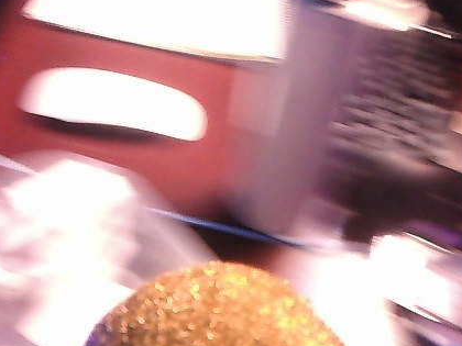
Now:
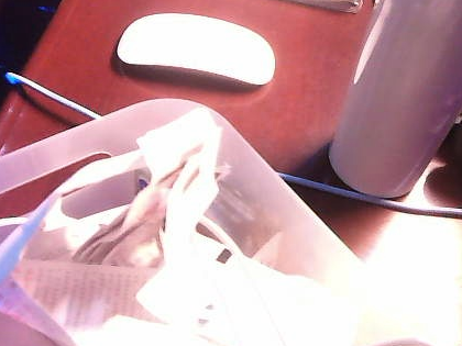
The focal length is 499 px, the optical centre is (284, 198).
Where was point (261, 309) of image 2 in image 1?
hidden
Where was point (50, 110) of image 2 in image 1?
out of view
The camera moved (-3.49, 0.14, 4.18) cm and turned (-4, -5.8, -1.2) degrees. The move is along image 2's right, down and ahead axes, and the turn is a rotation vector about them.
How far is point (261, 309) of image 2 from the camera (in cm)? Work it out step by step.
Match in image 1: hidden, so can't triangulate
Depth by eye ≈ 19.4 cm
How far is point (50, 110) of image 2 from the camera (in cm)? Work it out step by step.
Match in image 1: out of view, so can't triangulate
Depth by eye ≈ 32.9 cm
